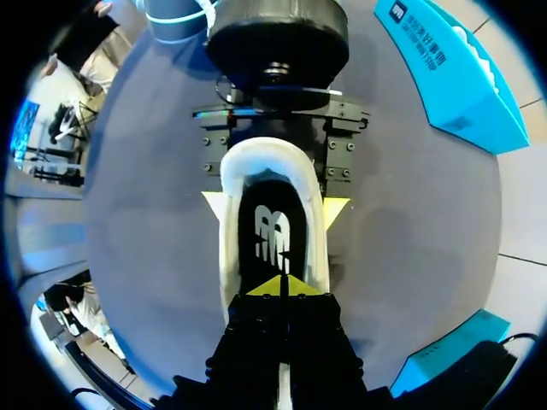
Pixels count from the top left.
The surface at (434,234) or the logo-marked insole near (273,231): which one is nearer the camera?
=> logo-marked insole near (273,231)
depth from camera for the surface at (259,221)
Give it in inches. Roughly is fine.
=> 6
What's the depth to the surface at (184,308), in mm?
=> 187
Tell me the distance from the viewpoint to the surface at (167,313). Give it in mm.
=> 187
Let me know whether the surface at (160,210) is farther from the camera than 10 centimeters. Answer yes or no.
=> yes
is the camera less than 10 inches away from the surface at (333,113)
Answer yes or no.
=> yes
